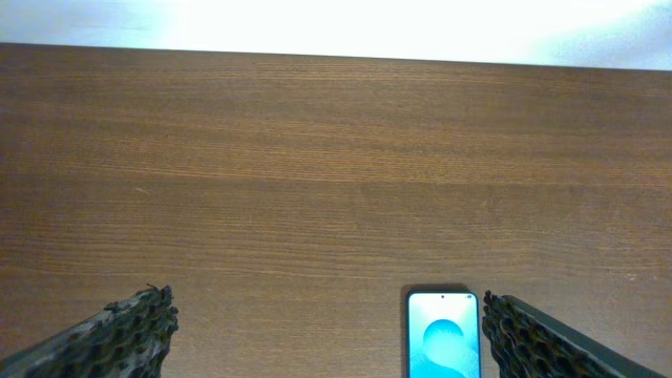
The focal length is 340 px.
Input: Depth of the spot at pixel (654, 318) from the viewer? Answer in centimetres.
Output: 37.5 cm
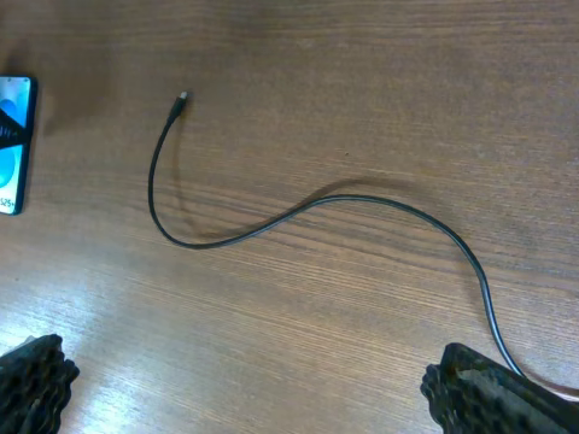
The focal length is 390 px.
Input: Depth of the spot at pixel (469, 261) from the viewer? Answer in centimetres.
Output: 29.8 cm
